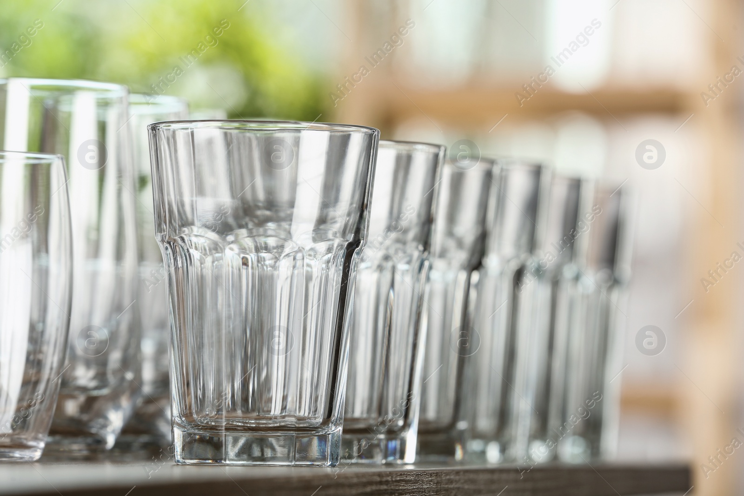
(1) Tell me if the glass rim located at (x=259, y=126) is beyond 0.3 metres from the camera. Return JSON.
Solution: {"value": true}
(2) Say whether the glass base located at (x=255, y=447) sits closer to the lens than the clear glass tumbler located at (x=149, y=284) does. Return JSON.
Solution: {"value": true}
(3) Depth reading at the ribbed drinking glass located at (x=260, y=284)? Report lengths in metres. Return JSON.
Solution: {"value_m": 0.489}
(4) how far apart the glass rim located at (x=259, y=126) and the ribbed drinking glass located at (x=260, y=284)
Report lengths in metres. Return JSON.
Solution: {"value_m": 0.057}
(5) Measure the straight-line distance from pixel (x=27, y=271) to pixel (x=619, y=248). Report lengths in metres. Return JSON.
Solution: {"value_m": 0.425}
